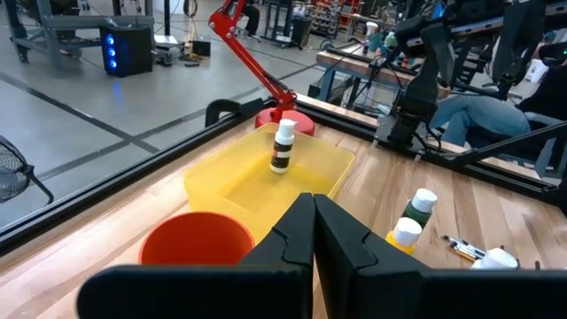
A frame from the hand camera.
Of the bottle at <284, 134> and the red cup, the object farther from the gripper's fingertips is the bottle.
Along the image's vertical axis, the red cup is displaced from the yellow tray at <235, 187> in this direction: down.
depth from camera, the yellow tray at <235, 187> vs the red cup: farther
